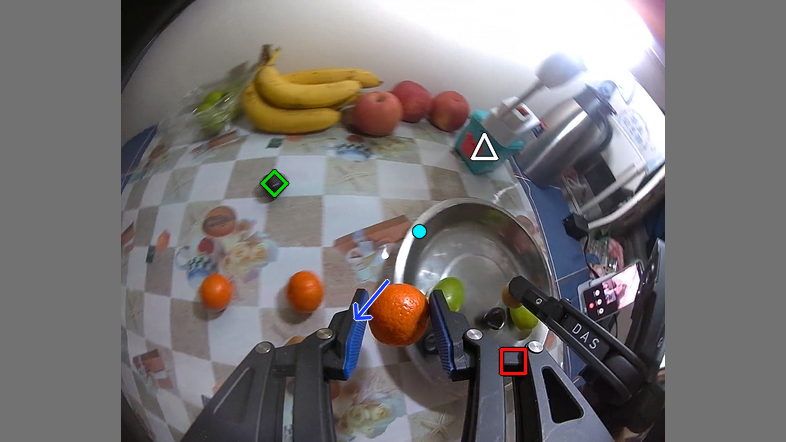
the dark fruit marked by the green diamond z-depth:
19.2cm.
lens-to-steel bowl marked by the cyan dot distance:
20.9cm.
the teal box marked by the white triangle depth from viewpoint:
27.4cm.
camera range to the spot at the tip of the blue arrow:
9.3cm.
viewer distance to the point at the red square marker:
6.4cm.
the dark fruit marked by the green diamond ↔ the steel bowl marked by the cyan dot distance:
16.6cm.
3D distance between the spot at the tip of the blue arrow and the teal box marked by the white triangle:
29.6cm.
